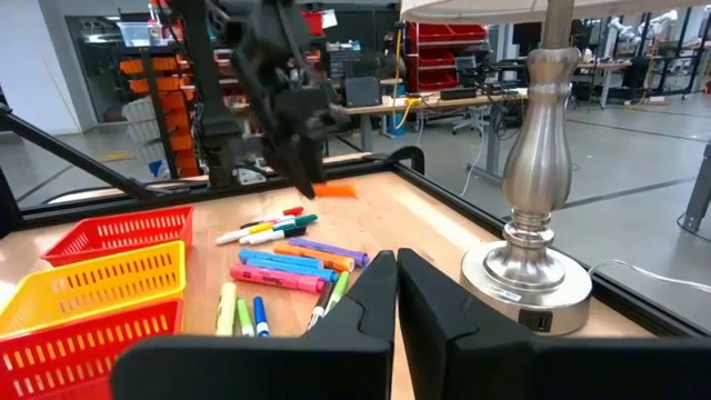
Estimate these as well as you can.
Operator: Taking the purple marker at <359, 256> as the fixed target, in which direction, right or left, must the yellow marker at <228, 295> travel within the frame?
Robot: right
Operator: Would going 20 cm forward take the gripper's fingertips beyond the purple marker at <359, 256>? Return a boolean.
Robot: false
